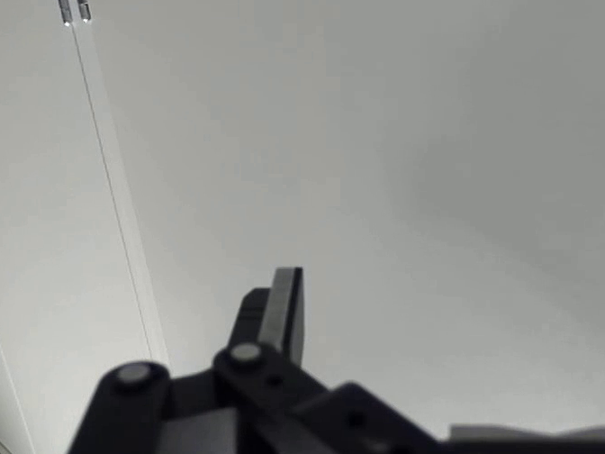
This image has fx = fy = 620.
Query: Calculate the distance from pixel (92, 269) to pixel (518, 50).
A: 150 centimeters
B: 63 centimeters
C: 97 centimeters
Result: B
Query: Check whether the distance from the camera to pixel (455, 136) is below 80 centimeters.
A: Yes
B: No
Result: A
Query: Tell me the distance between the camera and pixel (535, 276).
A: 10 centimeters
B: 34 centimeters
C: 18 centimeters
Result: B
